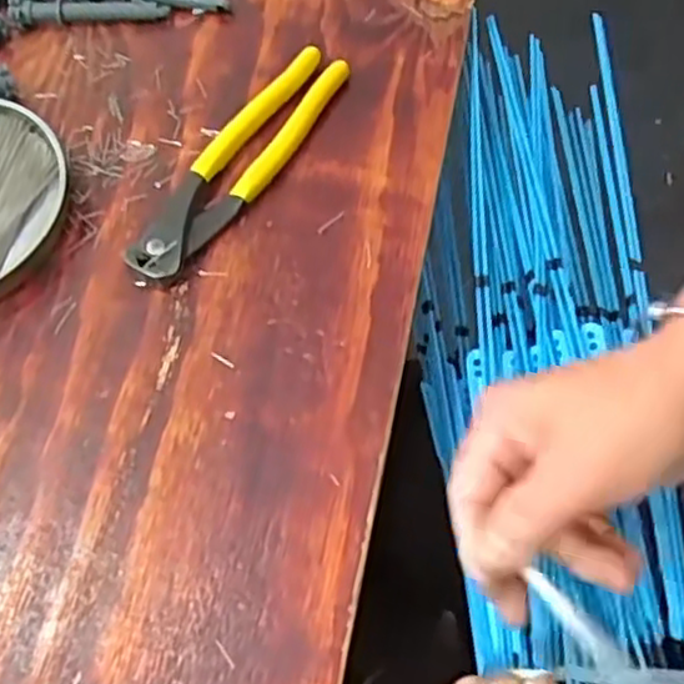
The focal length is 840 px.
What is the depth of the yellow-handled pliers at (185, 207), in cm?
43.8
